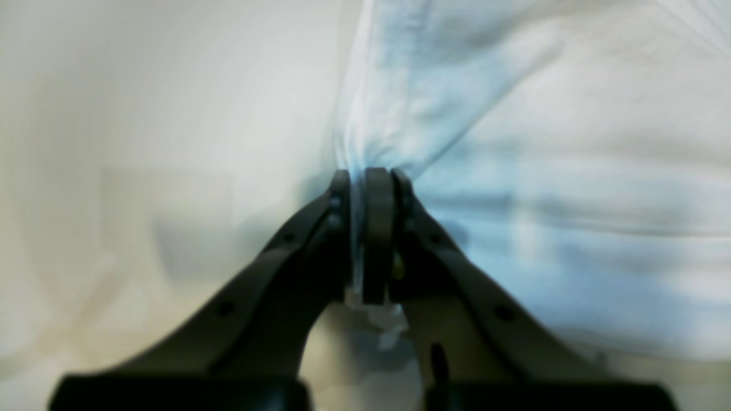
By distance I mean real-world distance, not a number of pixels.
distance from the spot at (633,127) to the spot at (150,359) is roughly eighteen centimetres
From the spot at (708,170) to the spot at (657,103) it is four centimetres.
Given the spot at (150,359) and the spot at (633,127), the farther one from the lens is the spot at (633,127).
From the lens, the spot at (708,170) is about thirteen centimetres away.
In this image, the depth of the spot at (639,89) is roughly thirteen centimetres.
